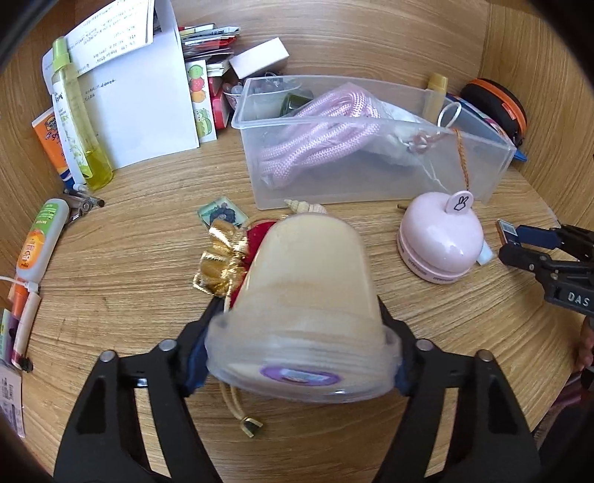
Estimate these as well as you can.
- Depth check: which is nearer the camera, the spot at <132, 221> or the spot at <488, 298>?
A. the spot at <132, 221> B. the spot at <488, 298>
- B
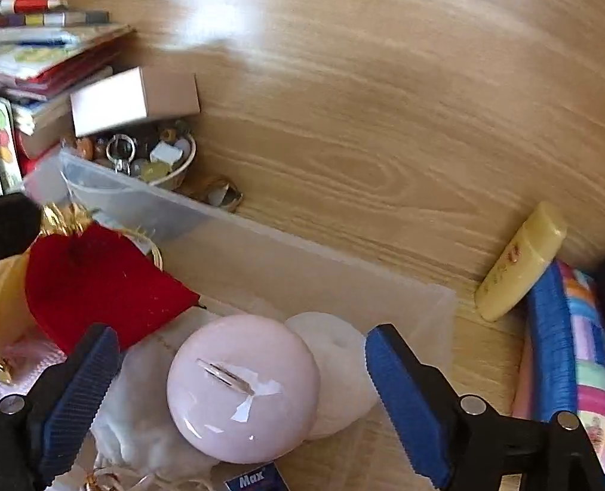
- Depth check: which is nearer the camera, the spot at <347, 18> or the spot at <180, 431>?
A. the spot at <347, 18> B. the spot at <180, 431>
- B
